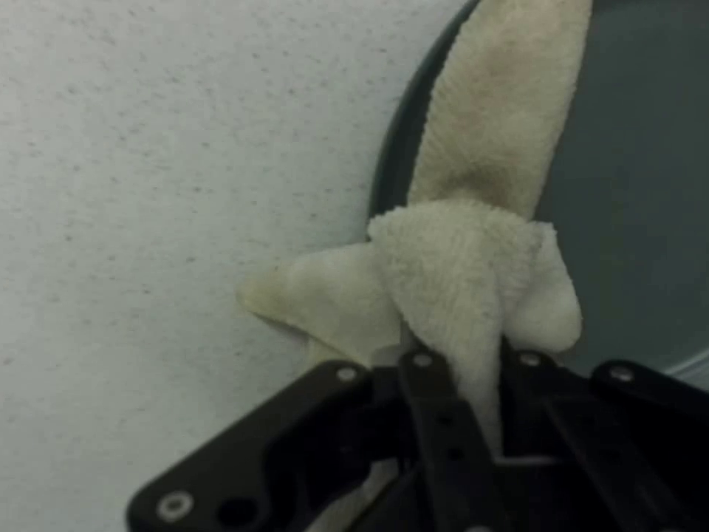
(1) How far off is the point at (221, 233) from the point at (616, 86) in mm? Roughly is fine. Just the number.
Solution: 183
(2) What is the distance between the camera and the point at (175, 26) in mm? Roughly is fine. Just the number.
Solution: 215
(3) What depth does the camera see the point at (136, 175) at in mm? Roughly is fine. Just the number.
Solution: 236
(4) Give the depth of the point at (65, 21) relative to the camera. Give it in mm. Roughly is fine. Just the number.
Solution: 211
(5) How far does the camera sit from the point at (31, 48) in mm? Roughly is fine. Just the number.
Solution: 213
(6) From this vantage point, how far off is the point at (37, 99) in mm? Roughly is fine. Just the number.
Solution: 221
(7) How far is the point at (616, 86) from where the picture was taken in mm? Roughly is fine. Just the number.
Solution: 231
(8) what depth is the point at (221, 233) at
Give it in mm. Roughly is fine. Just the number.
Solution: 249
